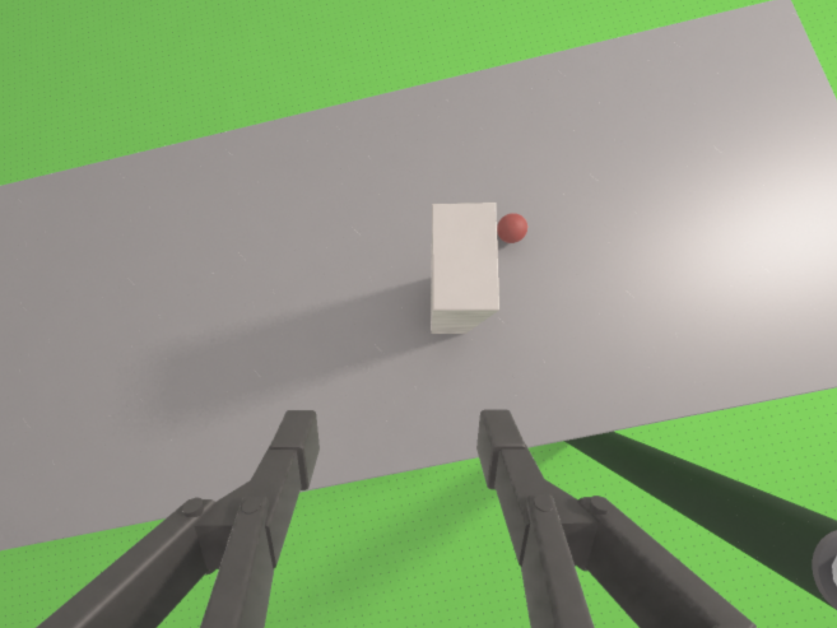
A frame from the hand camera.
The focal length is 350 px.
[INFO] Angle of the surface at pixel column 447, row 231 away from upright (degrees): 90
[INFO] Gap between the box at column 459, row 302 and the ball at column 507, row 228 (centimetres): 6.6
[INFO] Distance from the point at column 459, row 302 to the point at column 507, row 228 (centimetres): 24.5
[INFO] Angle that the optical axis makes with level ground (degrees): 83
